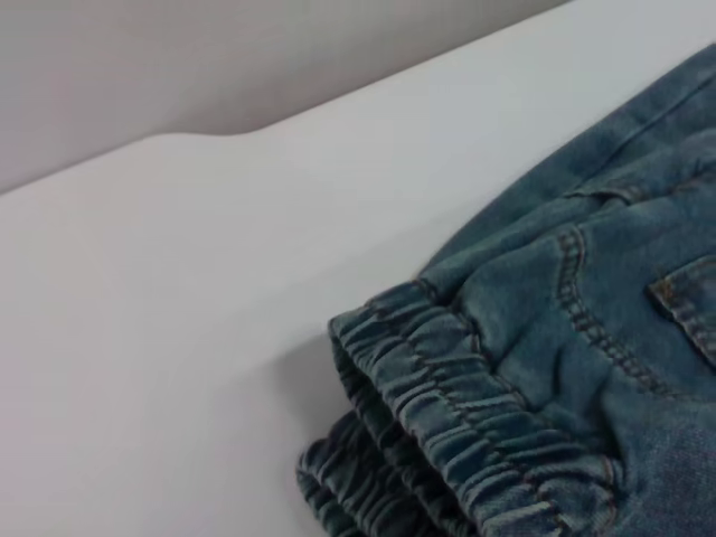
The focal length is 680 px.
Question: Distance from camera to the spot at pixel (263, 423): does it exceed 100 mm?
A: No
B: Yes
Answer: B

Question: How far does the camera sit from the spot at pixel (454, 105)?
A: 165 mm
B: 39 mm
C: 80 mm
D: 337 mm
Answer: D

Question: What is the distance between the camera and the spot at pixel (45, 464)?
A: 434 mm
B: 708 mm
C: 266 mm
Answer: C

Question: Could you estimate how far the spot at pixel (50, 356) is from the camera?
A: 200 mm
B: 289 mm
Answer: B

